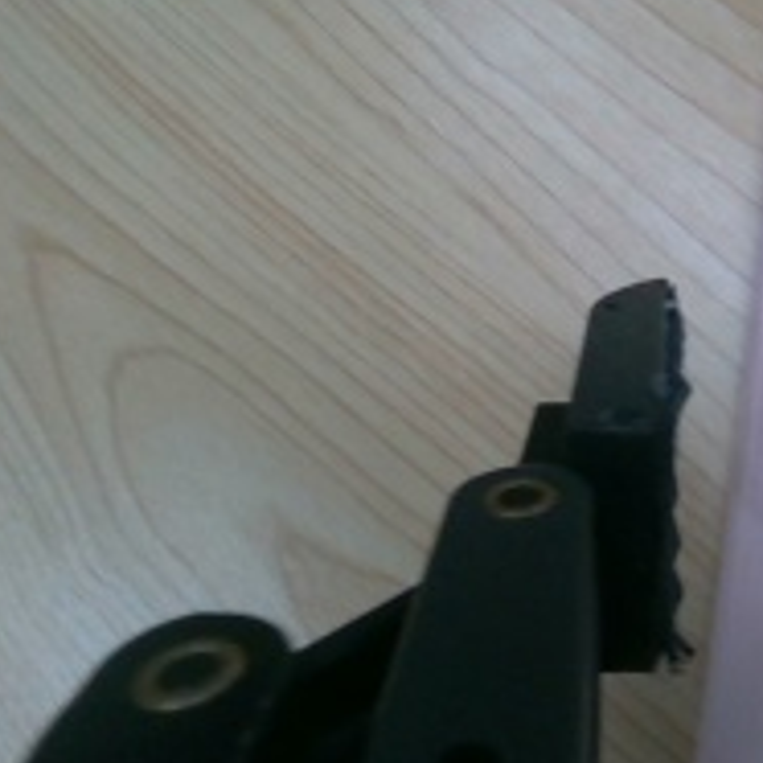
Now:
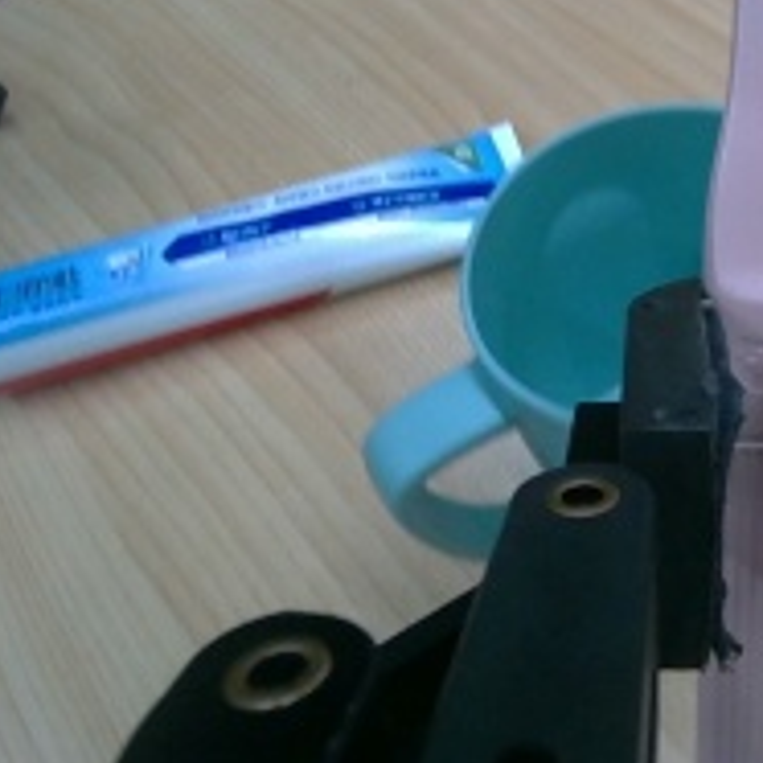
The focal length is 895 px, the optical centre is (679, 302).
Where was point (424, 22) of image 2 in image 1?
out of view
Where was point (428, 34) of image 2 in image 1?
out of view
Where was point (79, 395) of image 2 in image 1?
out of view
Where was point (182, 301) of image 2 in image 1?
out of view
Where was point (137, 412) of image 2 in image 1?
out of view
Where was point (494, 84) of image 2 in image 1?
out of view
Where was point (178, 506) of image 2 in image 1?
out of view
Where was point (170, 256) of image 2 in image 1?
out of view
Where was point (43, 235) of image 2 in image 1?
out of view
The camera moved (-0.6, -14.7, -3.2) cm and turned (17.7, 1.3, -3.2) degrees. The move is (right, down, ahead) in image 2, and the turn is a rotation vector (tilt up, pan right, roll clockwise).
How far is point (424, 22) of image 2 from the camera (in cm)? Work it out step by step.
Match in image 1: out of view, so can't triangulate
Depth: about 39.3 cm
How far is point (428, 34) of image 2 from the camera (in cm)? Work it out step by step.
Match in image 1: out of view, so can't triangulate
Depth: about 38.8 cm
